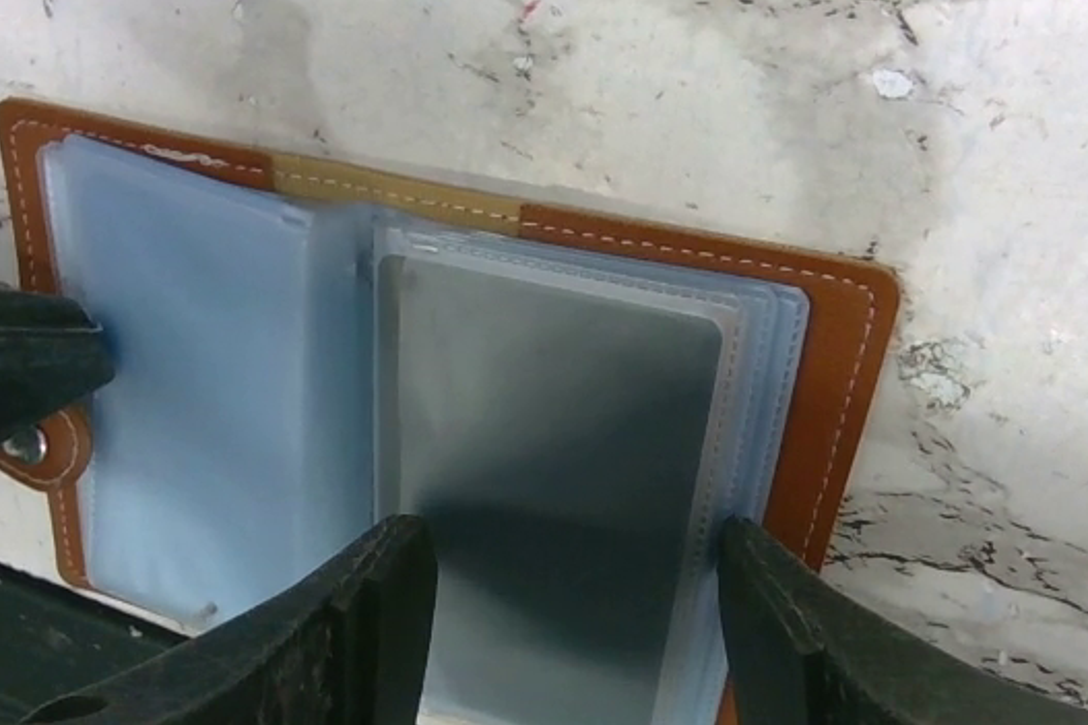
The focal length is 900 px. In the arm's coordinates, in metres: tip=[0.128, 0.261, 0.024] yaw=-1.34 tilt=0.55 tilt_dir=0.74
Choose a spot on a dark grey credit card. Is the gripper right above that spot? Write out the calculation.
Dark grey credit card: pixel (560, 432)
Going straight down, the gripper lands at: (587, 516)
Error right in the image ≈ -0.004 m
Error up in the image ≈ 0.015 m
Image right, in the arm's axes = (cos(yaw), sin(yaw)) = (cos(-1.34), sin(-1.34)) = (0.229, -0.973)
Image up, in the arm's axes = (-sin(yaw), cos(yaw)) = (0.973, 0.229)
Move = error right · image right + error up · image up = -0.004 · (0.229, -0.973) + 0.015 · (0.973, 0.229) = (0.014, 0.007) m
Goal = tip + move = (0.128, 0.261) + (0.014, 0.007) = (0.142, 0.268) m
Length of the move = √(0.014² + 0.007²) = 0.016 m
Lined up (within 0.02 m)? 0.016 < 0.02, so yes
